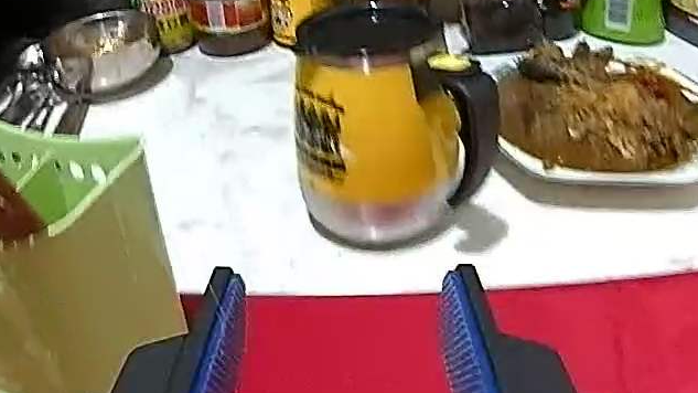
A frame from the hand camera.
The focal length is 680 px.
[request] Estimate the distance from the camera to the pale green slotted utensil holder. Give it in mm. Tell me briefly.
[reply] Maybe 256 millimetres.
[request] How far from the camera would you say the yellow mug is, in mm? Tell me briefly.
[reply] Roughly 378 millimetres from the viewpoint.
[request] What's the actual width across the yellow mug, in mm? Tell me briefly.
[reply] Roughly 117 millimetres.
